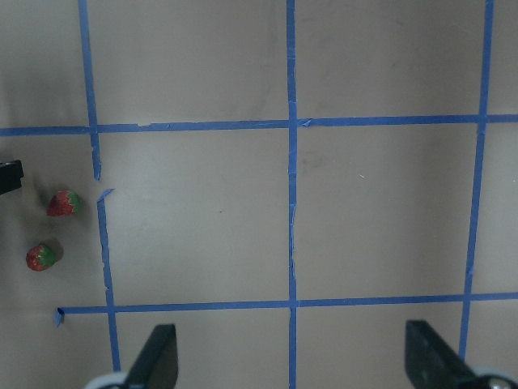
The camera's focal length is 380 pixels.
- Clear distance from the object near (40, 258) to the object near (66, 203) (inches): 1.8
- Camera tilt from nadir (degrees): 11
